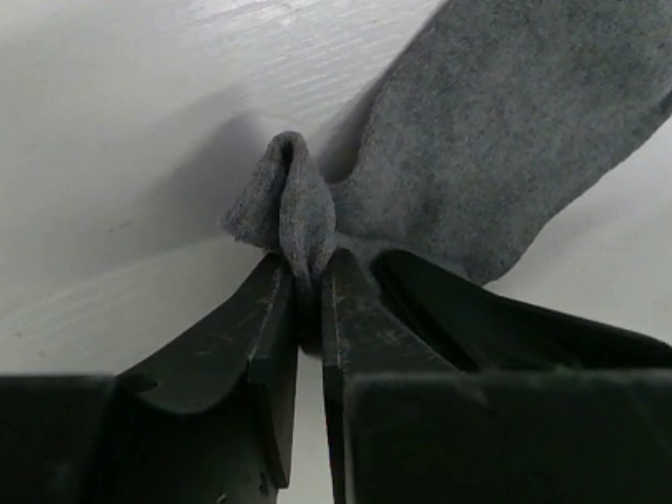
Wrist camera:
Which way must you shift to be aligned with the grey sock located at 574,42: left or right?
Right
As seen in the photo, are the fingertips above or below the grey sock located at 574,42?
Below
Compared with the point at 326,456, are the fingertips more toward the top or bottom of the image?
Top
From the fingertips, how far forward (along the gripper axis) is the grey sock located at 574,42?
About 48 mm
